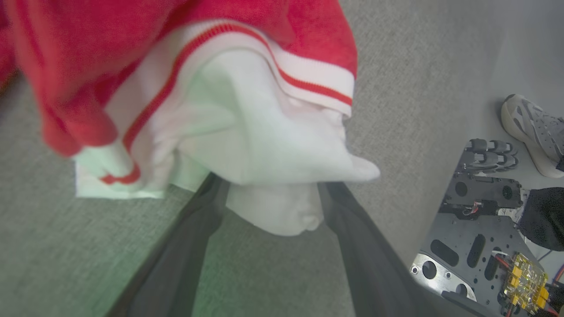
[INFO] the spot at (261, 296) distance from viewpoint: 9.3cm
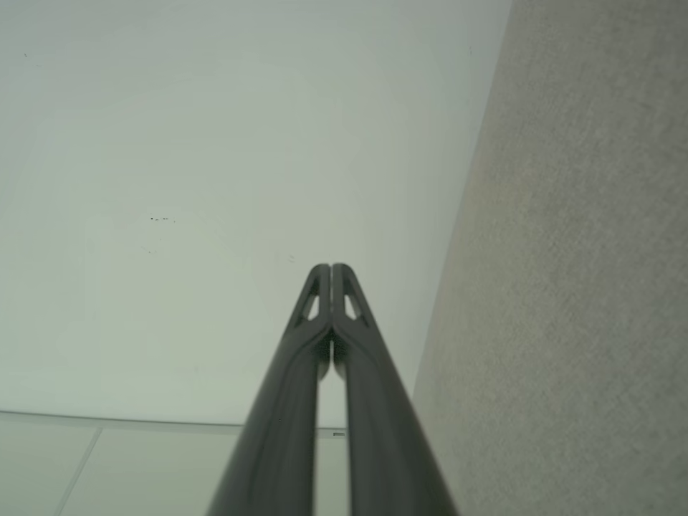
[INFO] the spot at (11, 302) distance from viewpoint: 76.1cm
